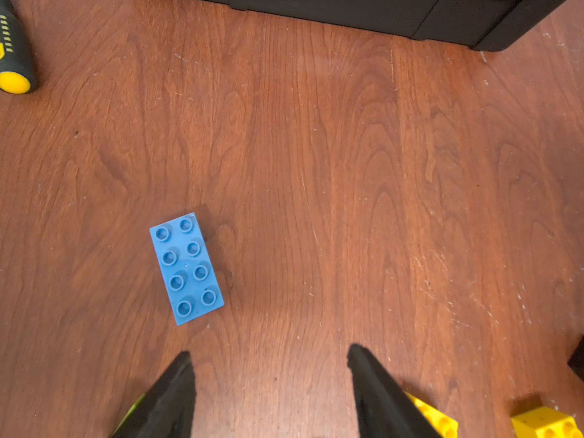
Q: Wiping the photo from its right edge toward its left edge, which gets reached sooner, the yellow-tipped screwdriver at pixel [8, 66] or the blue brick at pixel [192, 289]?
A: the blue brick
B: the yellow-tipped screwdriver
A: A
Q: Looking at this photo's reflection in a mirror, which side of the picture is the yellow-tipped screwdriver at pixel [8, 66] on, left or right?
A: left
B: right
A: B
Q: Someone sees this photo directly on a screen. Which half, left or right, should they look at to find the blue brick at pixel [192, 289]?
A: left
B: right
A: A
